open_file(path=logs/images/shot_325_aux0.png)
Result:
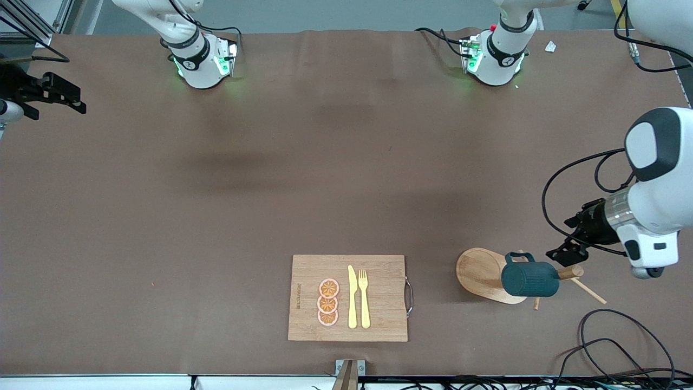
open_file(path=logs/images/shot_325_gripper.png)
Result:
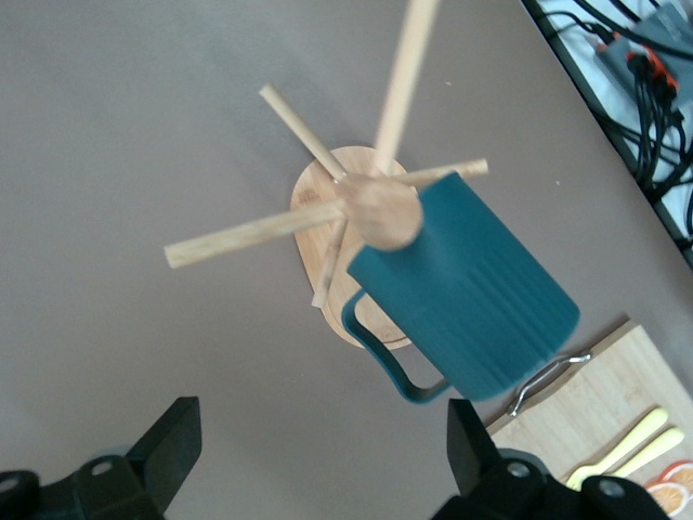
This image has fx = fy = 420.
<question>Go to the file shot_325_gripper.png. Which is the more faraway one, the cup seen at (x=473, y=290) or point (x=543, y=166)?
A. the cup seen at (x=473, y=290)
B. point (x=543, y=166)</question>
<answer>B</answer>
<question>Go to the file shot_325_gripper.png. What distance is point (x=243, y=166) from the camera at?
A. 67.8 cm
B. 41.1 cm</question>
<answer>B</answer>
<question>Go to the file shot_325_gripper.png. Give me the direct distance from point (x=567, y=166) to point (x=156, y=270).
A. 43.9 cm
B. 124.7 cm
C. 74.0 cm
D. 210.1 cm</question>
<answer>A</answer>
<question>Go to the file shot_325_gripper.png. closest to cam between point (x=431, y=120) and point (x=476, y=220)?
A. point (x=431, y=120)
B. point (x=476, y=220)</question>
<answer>B</answer>
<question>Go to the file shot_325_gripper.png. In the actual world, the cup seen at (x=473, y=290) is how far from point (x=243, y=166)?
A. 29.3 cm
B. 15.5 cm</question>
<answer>A</answer>
